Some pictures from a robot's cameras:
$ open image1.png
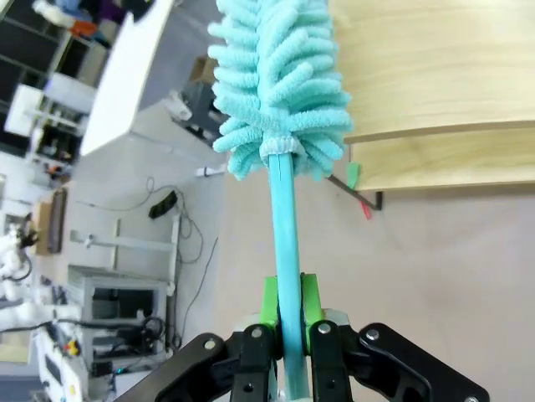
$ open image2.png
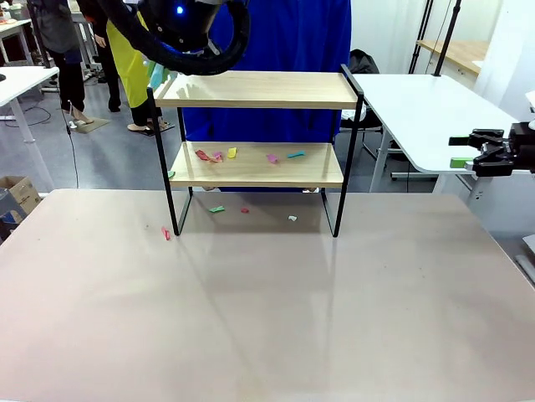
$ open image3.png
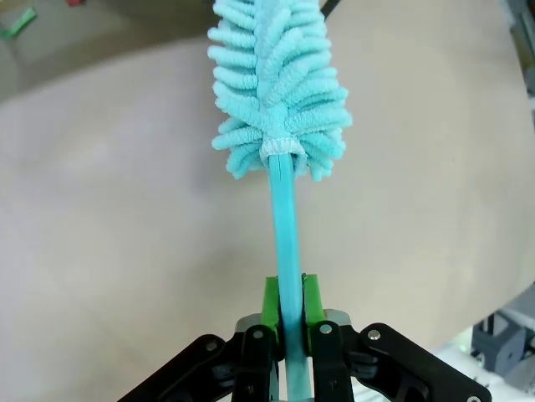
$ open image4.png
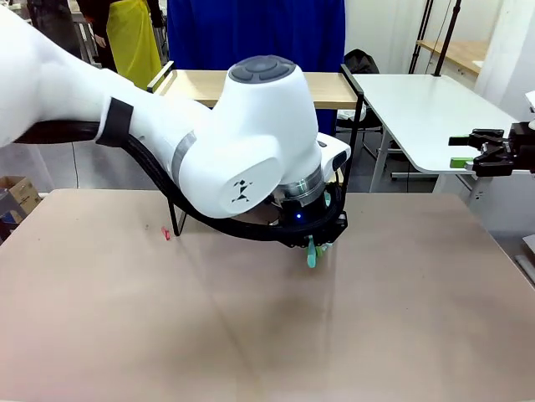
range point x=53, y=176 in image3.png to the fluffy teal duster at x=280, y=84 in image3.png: 0.8ft
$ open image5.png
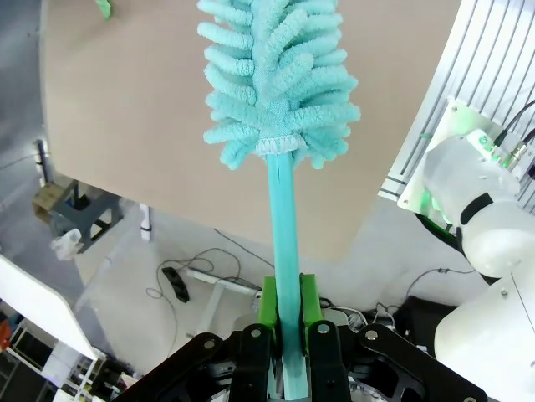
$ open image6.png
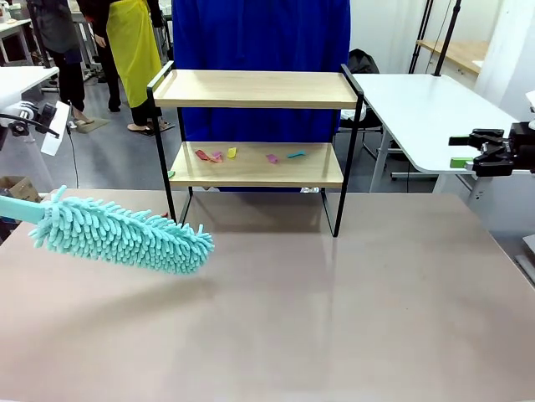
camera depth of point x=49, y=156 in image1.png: 13.2ft
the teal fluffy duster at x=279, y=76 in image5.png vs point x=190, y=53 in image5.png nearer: the teal fluffy duster at x=279, y=76 in image5.png
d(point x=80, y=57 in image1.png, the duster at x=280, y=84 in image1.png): 20.9ft
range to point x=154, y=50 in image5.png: 1.2ft
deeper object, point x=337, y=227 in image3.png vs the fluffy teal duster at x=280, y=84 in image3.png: point x=337, y=227 in image3.png
